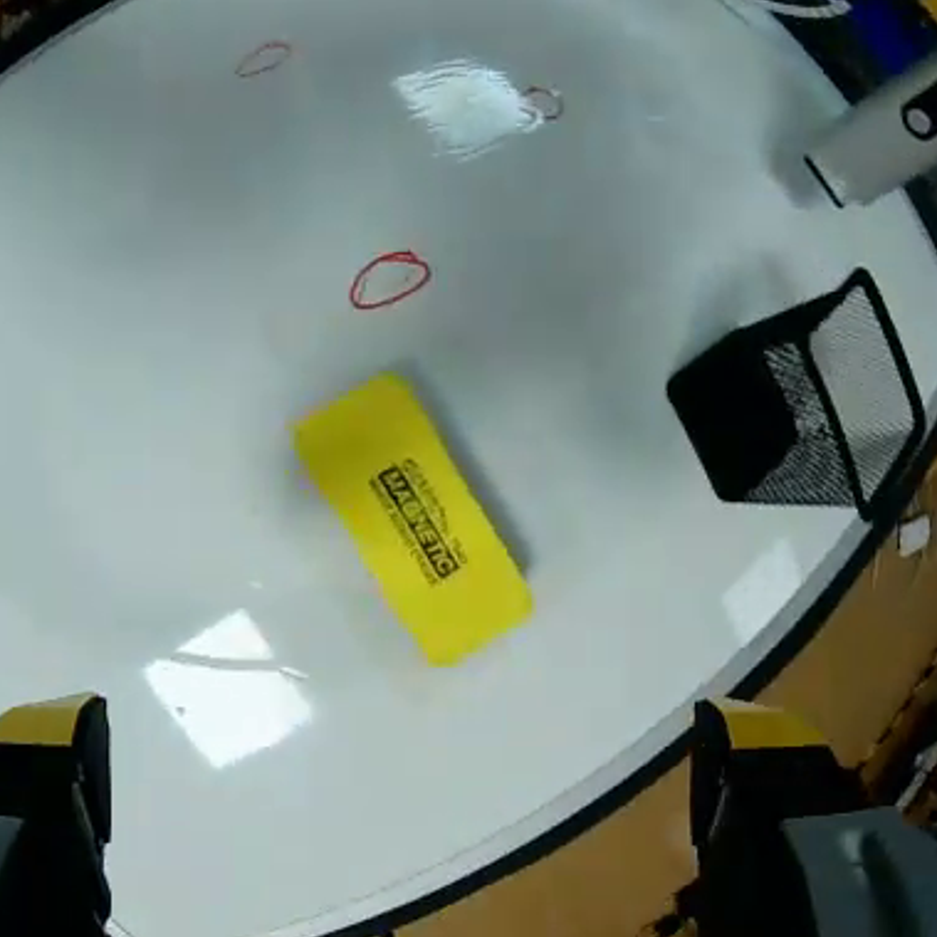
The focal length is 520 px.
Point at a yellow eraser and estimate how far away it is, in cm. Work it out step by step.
Pixel: (374, 456)
Endpoints: (340, 398), (487, 639)
Size in pixels = √((487 - 340)² + (639 - 398)²) = 282 px
Physical size ≈ 10.6 cm
Depth = focal length · physical size / size in pixels = 520 · 10.6 / 282 = 19.5 cm
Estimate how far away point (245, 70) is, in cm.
21.4
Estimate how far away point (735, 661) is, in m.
0.230
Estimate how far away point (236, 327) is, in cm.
21.4
